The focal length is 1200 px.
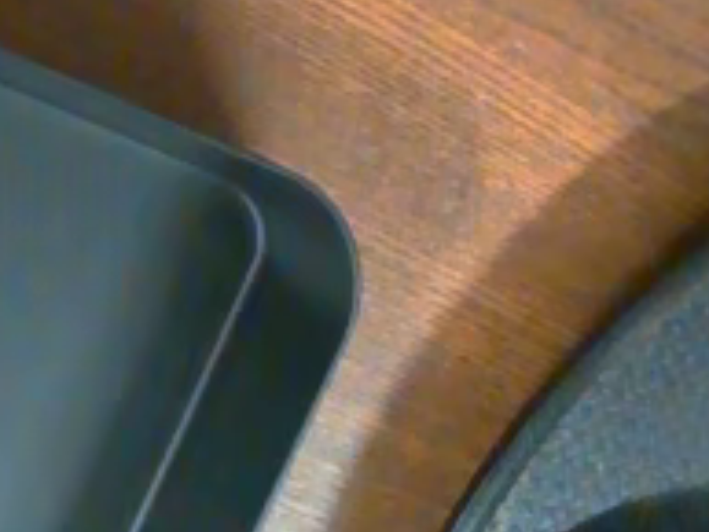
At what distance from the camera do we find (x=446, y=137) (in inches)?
10.94

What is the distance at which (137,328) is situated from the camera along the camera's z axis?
263 mm

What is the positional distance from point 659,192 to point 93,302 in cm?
14.0

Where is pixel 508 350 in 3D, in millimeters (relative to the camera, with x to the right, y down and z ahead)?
(38, 20, 296)

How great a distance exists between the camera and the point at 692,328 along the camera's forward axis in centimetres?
30.3

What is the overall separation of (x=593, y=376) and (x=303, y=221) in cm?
8.8

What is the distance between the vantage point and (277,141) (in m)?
0.266

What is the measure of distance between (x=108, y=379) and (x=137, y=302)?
1.8 centimetres

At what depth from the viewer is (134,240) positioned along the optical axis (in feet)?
0.847

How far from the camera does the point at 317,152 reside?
269 millimetres

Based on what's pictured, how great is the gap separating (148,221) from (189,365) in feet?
0.111

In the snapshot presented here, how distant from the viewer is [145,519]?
0.272 m

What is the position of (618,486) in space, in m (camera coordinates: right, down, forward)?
(0.067, 0.055, 0.308)

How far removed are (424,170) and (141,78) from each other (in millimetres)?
69

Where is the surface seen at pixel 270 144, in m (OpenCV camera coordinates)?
(-0.019, -0.027, 0.266)

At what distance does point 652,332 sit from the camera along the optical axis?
0.298 meters

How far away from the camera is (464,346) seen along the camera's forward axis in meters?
0.292
